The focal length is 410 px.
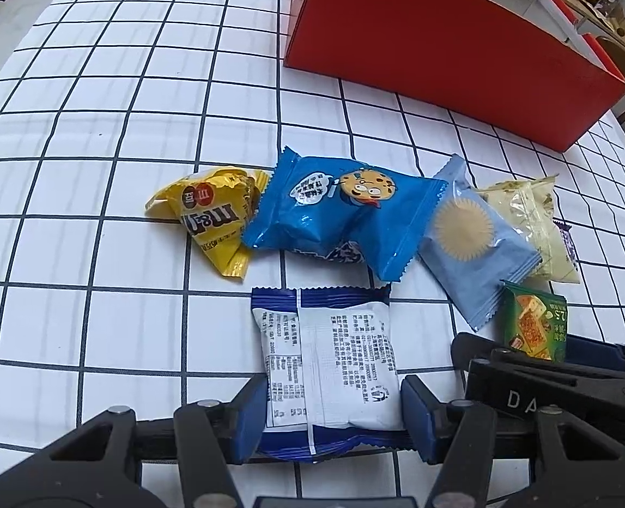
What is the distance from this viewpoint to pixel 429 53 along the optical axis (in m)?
0.260

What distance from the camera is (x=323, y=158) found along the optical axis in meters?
0.207

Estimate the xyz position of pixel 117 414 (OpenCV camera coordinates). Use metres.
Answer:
(-0.050, 0.039, 0.088)

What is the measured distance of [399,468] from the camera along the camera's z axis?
0.169m

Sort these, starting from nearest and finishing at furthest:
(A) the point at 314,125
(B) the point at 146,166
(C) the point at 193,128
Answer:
(B) the point at 146,166, (C) the point at 193,128, (A) the point at 314,125

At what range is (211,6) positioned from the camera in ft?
0.985

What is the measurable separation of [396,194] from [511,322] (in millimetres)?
95

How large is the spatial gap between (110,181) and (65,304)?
0.072 metres

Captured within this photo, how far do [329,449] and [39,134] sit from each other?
0.234m

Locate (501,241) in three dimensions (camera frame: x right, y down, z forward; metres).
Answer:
(0.107, -0.008, 0.216)

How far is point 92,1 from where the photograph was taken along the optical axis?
0.273m

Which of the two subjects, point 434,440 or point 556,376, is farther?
point 556,376

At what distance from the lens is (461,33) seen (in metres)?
0.239

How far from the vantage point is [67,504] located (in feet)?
0.164

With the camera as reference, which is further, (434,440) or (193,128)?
(193,128)

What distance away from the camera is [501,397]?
13.6 cm

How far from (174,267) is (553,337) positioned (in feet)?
0.682

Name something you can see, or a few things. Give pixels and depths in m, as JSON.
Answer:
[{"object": "white-and-blue snack packet", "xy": [329, 365], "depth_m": 0.153}, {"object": "checked tablecloth", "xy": [66, 195], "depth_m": 0.188}]
